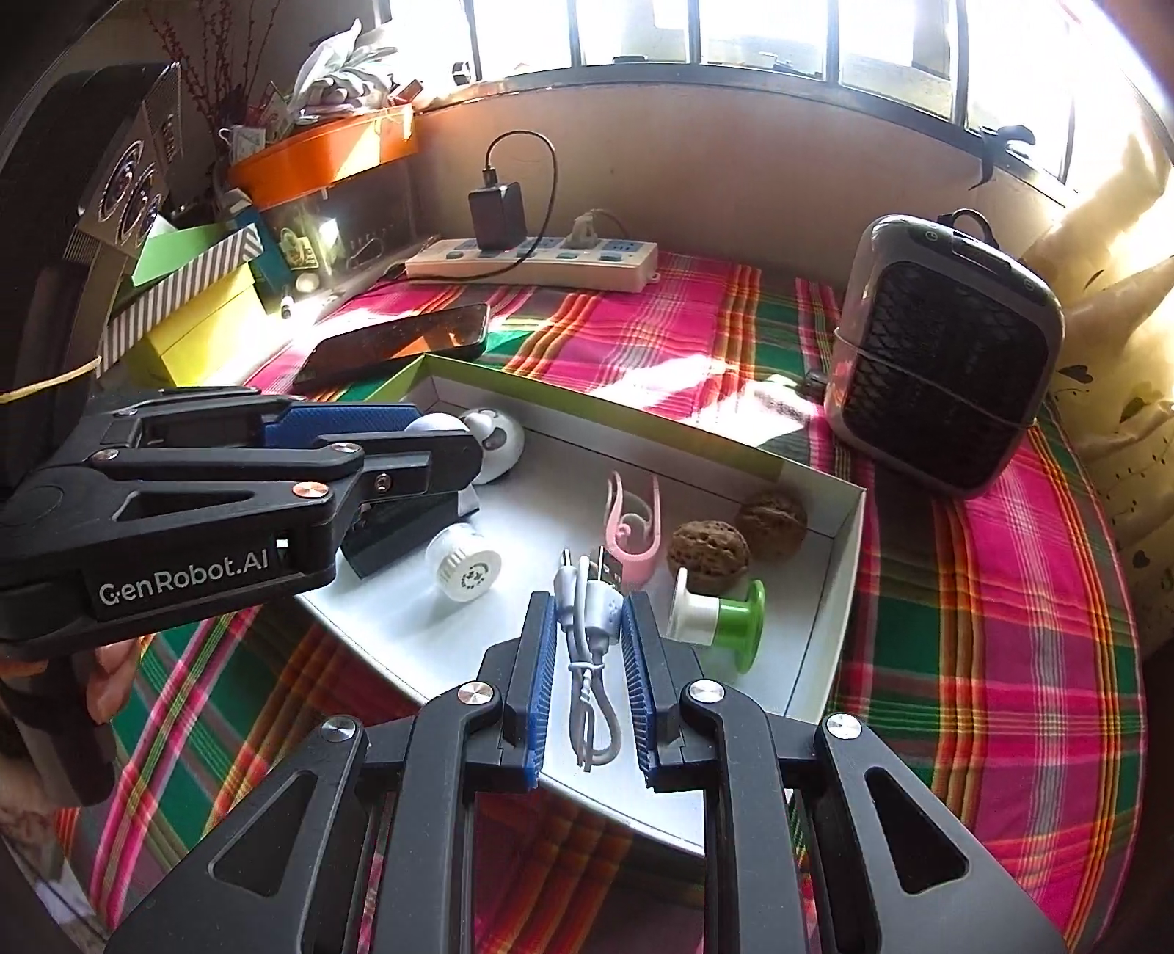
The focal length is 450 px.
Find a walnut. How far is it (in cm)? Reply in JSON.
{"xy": [715, 555], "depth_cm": 15.4}
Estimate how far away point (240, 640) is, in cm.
16.6
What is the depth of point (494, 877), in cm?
10.7
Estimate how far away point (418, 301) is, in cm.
38.6
